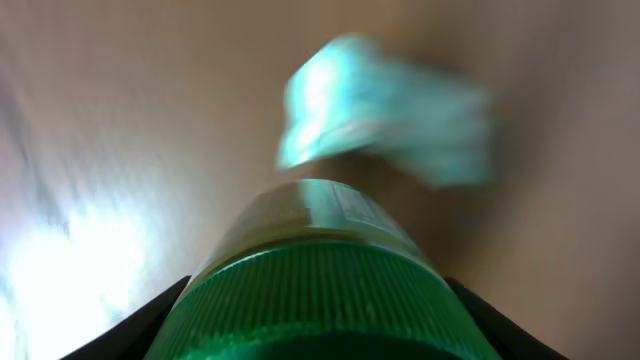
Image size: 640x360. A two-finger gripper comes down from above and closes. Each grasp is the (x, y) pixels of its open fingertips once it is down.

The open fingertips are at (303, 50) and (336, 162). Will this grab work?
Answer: Yes

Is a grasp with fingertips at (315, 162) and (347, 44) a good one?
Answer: No

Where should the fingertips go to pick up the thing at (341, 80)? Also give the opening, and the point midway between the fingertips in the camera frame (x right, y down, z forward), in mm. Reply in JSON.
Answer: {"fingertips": [[314, 41], [347, 161]], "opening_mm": 86, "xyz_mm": [6, -54, 227]}

